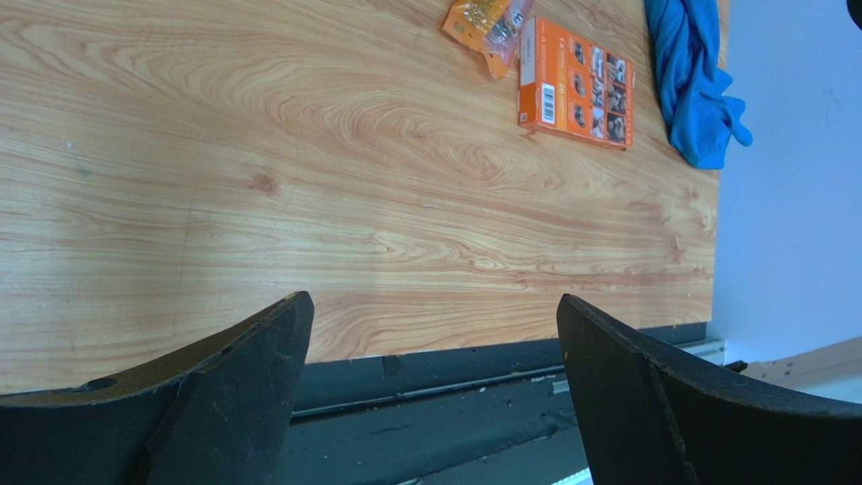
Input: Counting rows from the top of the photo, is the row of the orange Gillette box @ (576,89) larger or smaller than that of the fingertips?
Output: smaller
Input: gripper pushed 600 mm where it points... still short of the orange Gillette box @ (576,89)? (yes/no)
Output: no
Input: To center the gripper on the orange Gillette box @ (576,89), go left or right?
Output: right
